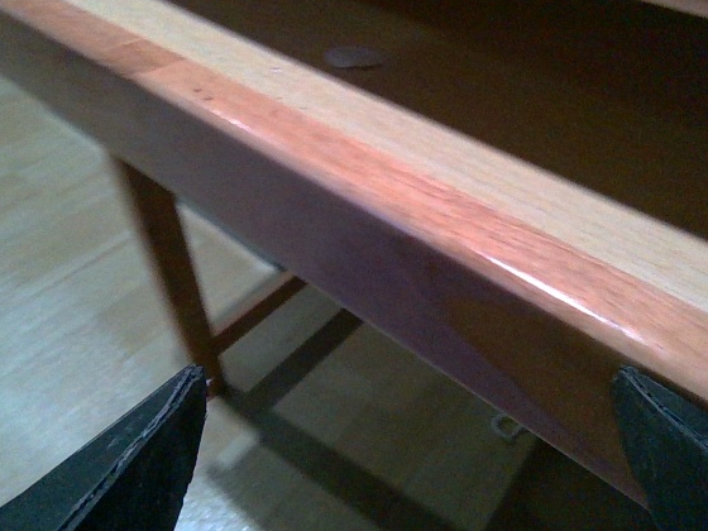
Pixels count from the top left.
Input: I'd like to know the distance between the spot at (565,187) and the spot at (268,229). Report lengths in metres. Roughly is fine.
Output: 0.10 meters
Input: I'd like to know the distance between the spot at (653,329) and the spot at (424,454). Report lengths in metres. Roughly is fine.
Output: 0.75 meters
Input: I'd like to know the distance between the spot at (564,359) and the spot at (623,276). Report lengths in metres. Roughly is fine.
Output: 0.02 meters
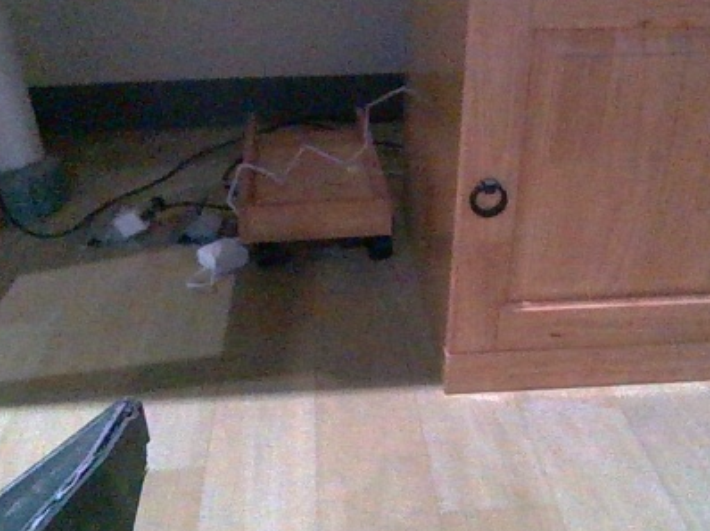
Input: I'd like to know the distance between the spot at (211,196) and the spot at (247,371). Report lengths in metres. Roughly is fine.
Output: 0.58 meters
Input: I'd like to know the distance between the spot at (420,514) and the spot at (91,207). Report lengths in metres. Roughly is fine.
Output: 0.99 meters
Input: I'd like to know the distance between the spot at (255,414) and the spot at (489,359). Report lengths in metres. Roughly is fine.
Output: 0.31 meters
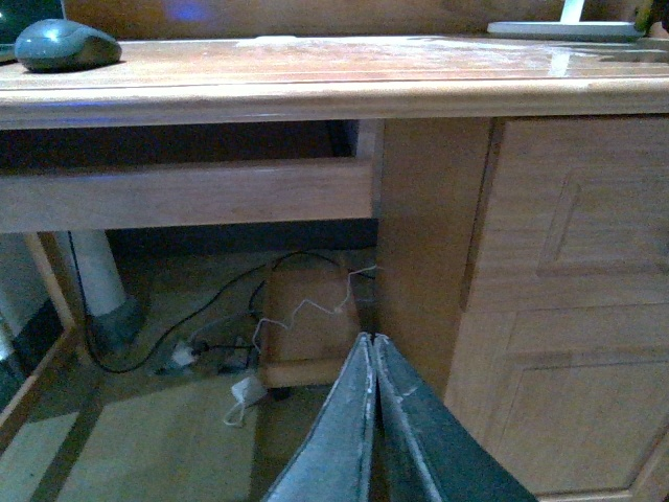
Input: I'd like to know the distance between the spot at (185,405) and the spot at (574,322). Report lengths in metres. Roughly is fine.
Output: 0.82 meters
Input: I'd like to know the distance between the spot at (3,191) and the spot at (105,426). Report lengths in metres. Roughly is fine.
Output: 0.77 meters
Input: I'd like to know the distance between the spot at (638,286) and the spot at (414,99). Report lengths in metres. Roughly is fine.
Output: 0.31 meters
